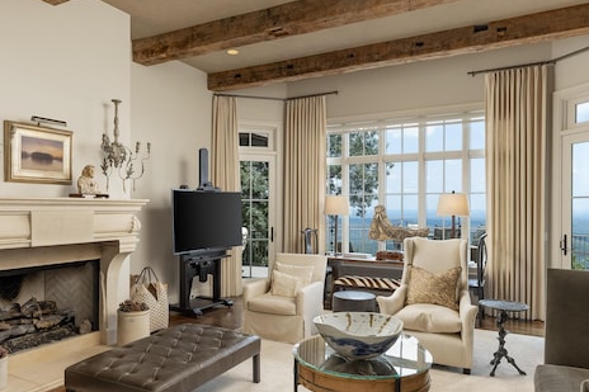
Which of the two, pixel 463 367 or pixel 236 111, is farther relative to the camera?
pixel 236 111

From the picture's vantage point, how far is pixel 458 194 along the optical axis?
5.16 m

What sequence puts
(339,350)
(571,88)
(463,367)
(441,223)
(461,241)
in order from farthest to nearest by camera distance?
(441,223) > (571,88) > (461,241) > (463,367) > (339,350)

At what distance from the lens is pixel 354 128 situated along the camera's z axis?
6.46m

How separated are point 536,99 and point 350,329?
404 cm

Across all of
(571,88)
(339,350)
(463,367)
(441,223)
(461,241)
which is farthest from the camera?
(441,223)

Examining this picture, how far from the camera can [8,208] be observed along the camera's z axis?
3107 mm

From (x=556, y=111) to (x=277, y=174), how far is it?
143 inches

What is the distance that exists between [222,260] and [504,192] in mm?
3722

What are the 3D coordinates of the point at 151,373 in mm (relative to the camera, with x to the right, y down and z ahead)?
(-790, 982, 2433)

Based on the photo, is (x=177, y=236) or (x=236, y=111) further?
(x=236, y=111)

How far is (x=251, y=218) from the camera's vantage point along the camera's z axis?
22.0 ft

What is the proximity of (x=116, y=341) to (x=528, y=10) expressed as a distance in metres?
4.95

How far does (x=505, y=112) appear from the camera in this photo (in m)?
5.28

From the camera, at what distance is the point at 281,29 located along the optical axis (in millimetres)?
4195

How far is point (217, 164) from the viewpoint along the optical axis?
6320mm

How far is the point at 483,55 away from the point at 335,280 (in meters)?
3.26

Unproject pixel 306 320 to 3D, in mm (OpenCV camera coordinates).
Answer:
(109, 1155, 4130)

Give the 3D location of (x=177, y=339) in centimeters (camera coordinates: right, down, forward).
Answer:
(-80, 97, 300)

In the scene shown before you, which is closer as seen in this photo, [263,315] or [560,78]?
[263,315]

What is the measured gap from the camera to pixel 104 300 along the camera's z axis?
4099 millimetres

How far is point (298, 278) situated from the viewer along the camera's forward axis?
14.5ft

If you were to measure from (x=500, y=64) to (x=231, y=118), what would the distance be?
11.6 feet
